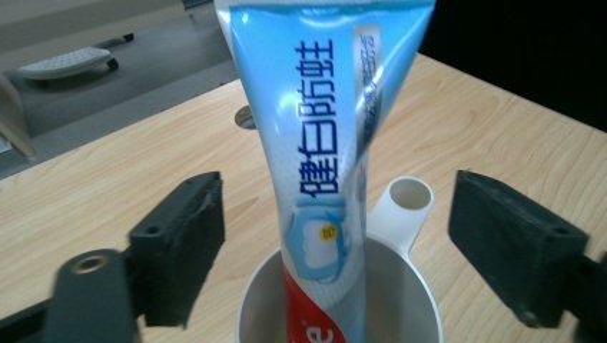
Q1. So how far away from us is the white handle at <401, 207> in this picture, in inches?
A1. About 5.6 inches

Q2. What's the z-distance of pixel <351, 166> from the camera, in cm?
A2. About 8.6 centimetres

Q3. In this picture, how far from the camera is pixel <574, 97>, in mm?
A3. About 1003 millimetres

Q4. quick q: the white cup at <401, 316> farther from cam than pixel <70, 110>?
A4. Nope

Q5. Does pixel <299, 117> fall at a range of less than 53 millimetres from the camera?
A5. Nope

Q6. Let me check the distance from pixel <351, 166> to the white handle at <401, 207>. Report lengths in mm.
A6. About 68 millimetres

